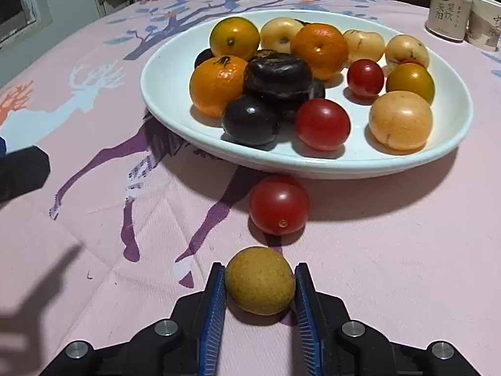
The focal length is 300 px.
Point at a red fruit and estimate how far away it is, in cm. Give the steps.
Location: (279, 205)
Edges: (248, 203), (310, 207)
Size in the image = √((310 - 248)² + (207 - 203)²) = 62 px
Physical size ≈ 2.9 cm
Depth = focal length · physical size / size in the image = 300 · 2.9 / 62 = 14.0 cm
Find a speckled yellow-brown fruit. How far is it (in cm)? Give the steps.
Location: (259, 287)
Edges: (260, 246), (260, 316)
Size in the image = 316 - 246 = 70 px
Physical size ≈ 2.8 cm
Depth = focal length · physical size / size in the image = 300 · 2.8 / 70 = 12.0 cm
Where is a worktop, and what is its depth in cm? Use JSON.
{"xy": [429, 254], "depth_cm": 13.6}
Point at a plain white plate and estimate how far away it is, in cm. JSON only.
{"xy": [449, 137], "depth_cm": 14.7}
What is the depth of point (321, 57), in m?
0.204
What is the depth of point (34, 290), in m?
0.129
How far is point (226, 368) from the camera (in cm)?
10.9
